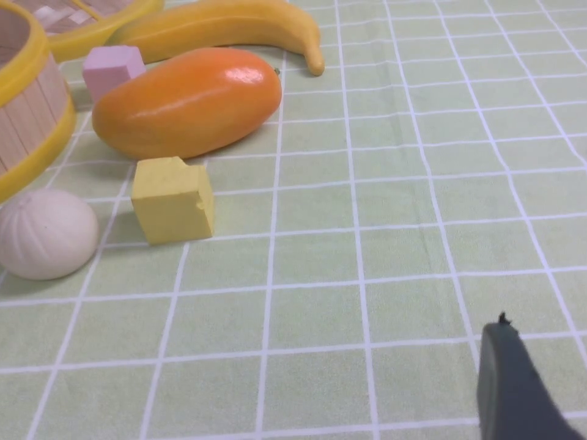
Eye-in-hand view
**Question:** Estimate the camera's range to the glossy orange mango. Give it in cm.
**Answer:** 35.0 centimeters

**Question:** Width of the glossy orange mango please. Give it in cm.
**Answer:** 6.4 centimeters

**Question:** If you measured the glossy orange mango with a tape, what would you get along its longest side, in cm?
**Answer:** 11.9 centimeters

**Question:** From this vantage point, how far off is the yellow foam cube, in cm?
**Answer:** 29.6 centimeters

